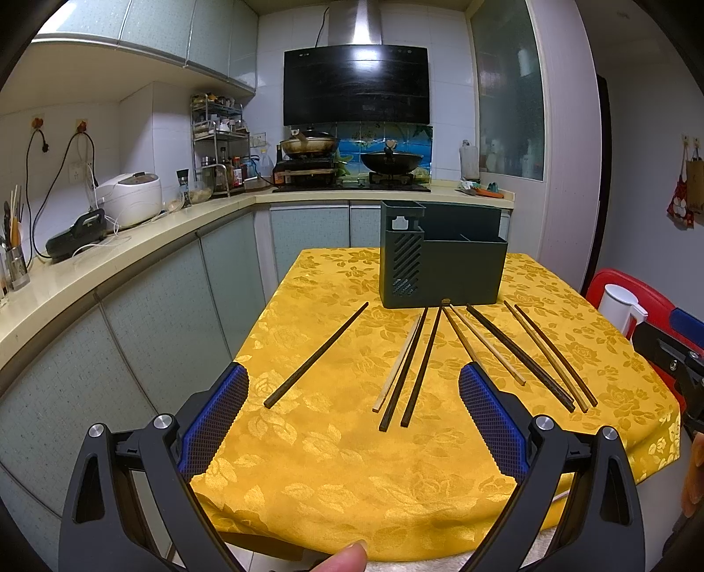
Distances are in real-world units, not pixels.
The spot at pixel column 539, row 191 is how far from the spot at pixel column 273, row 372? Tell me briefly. 108.2 centimetres
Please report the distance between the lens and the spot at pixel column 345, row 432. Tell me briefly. Close to 22.9 centimetres.
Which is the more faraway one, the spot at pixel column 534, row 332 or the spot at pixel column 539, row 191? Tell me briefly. I'd go with the spot at pixel column 539, row 191.
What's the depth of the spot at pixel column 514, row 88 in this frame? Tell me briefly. Looks like 81.1 centimetres.
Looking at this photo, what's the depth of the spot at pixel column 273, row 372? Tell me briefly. It's about 30.3 centimetres away.
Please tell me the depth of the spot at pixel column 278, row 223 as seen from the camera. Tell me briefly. Roughly 118.2 centimetres.
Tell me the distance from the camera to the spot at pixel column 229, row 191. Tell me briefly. About 119.8 centimetres from the camera.
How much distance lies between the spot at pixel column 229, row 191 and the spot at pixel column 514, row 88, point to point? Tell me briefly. They're about 148.5 centimetres apart.
